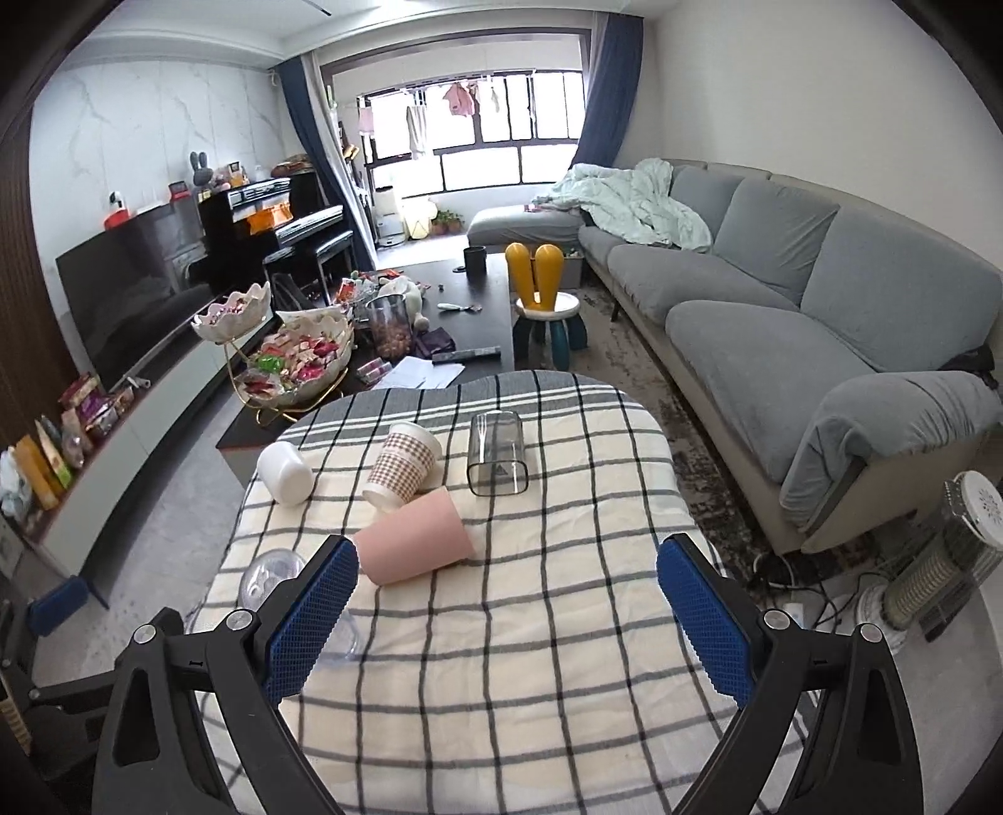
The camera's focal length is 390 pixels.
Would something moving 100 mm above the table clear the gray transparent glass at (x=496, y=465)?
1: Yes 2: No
1
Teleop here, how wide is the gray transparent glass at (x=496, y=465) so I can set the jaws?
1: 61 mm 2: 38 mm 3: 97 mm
1
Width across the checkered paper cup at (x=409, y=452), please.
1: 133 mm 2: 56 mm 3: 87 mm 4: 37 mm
2
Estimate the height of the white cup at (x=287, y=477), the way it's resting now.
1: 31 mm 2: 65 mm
2
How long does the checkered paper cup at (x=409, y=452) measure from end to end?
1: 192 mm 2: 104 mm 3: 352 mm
2
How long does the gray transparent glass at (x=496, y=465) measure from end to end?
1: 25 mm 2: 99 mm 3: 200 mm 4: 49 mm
2
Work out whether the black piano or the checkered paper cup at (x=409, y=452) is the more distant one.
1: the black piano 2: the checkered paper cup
1
